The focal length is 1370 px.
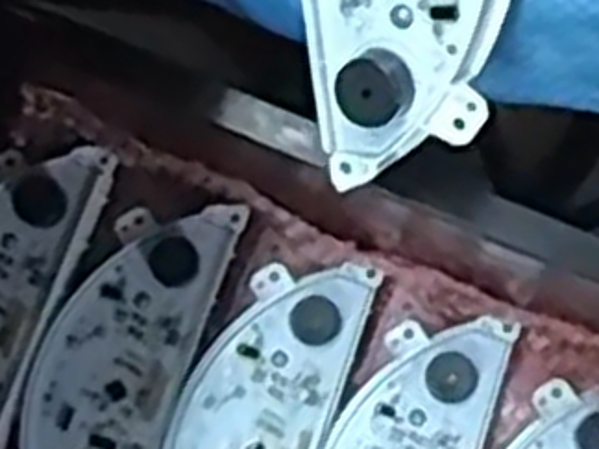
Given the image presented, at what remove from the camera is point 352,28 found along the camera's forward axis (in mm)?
405

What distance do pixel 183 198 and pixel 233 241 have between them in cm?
2.9

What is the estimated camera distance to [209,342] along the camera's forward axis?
604mm

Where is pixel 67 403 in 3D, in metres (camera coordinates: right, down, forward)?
(-0.101, 0.078, 0.597)

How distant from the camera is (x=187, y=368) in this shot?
1.969 feet

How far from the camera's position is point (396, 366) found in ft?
1.950

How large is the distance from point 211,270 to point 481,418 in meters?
0.134

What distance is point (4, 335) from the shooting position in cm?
59.9

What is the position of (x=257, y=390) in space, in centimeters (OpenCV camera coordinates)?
(-1.8, 7.2, 59.5)

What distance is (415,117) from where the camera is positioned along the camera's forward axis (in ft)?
1.332

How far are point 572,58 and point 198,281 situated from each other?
9.05 inches

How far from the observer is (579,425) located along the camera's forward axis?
22.88 inches

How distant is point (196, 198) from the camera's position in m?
0.610

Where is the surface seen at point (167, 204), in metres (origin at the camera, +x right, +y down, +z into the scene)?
(-0.059, -0.009, 0.612)

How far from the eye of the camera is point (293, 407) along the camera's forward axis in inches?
23.37
